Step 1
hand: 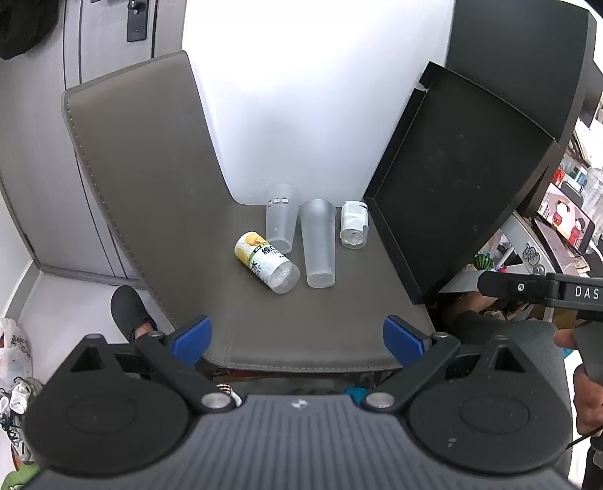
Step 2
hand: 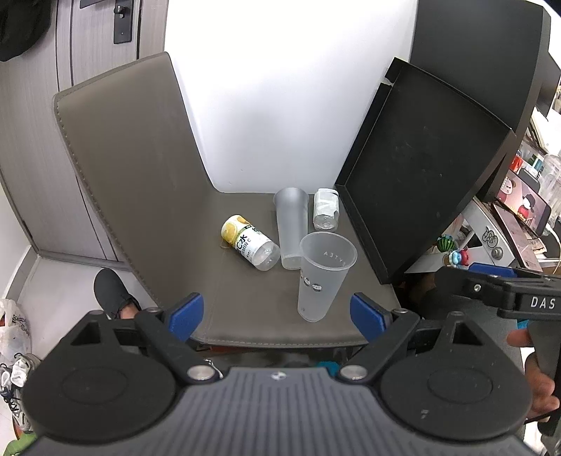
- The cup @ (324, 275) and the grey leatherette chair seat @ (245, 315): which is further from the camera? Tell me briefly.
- The grey leatherette chair seat, I'd say.
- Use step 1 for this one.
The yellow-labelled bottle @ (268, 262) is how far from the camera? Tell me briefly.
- Somewhere near 0.489 m.
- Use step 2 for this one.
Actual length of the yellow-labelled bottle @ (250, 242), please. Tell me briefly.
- It comes to about 0.132 m.
